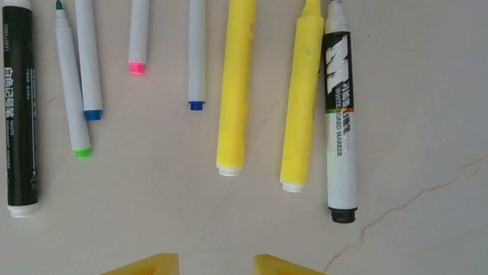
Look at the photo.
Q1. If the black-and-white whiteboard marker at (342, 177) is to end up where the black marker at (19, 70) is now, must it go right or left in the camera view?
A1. Left.

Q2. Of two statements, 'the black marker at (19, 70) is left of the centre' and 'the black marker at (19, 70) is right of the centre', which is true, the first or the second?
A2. The first.

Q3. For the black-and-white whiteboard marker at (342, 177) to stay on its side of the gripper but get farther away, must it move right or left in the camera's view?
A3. Right.

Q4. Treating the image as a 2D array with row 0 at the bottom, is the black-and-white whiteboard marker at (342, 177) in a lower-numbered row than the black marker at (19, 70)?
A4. Yes.

